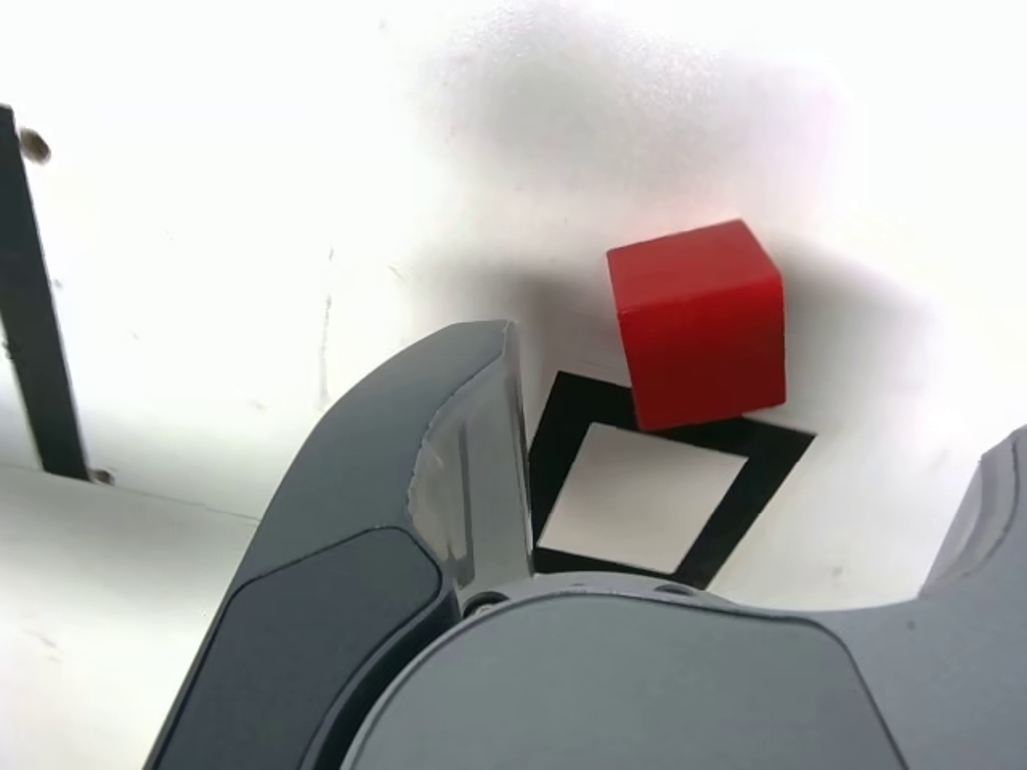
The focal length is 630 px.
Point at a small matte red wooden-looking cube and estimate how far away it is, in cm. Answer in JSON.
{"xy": [700, 292], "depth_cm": 15.5}
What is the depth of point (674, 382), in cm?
16.9
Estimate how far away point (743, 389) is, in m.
0.169
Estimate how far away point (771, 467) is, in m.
0.235
